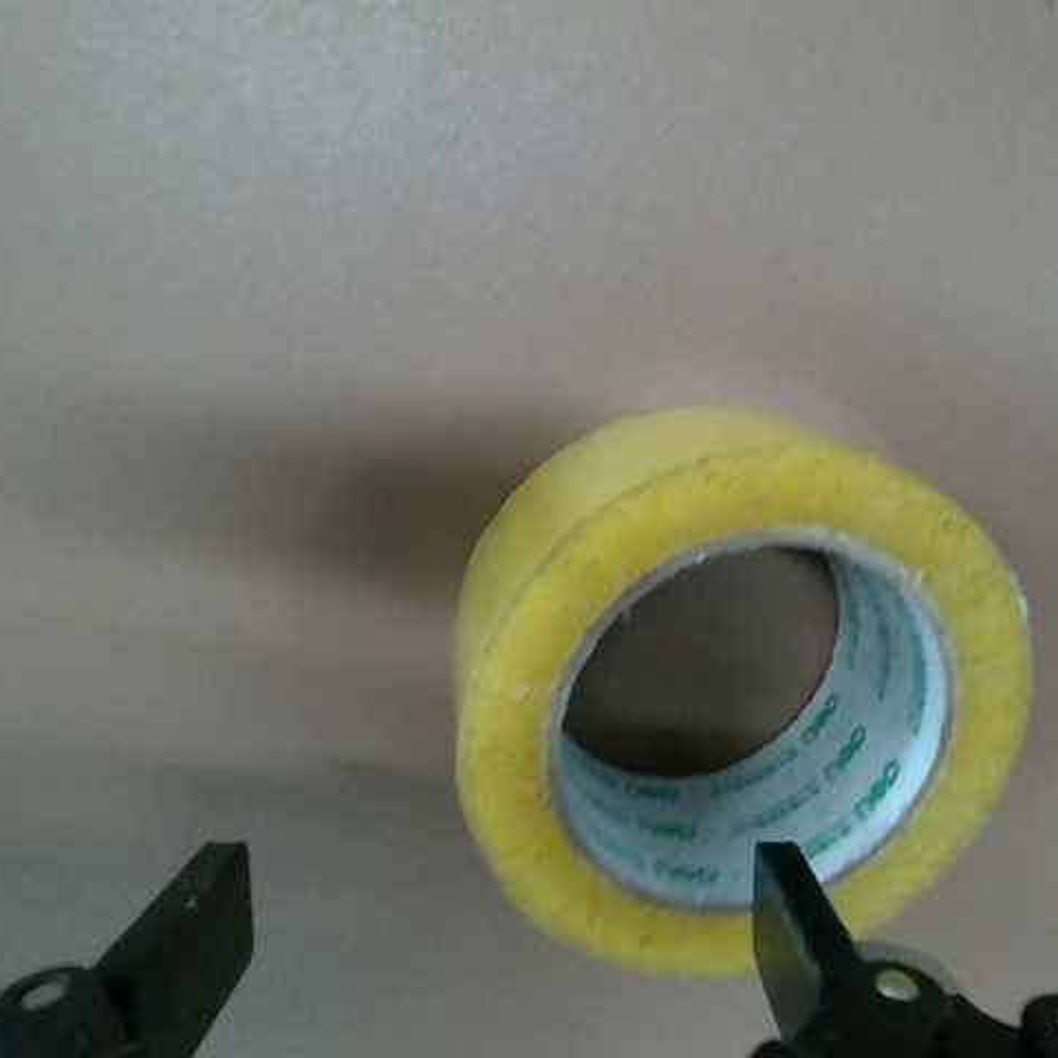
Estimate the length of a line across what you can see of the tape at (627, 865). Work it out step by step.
Physical span ≈ 10.8 cm
Edge pixels: (459, 692), (1028, 692)
Apparent span = 1028 − 459 = 569 px
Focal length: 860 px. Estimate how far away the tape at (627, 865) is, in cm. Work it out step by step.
Distance = focal length × physical span / apparent span = 860 × 10.8 / 569 = 16.3 cm
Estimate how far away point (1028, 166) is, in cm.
18.0
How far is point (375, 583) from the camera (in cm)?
18.4
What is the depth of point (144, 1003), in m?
0.114
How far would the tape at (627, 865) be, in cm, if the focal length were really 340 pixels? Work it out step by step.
Distance = focal length × physical span / apparent span = 340 × 10.8 / 569 = 6.5 cm
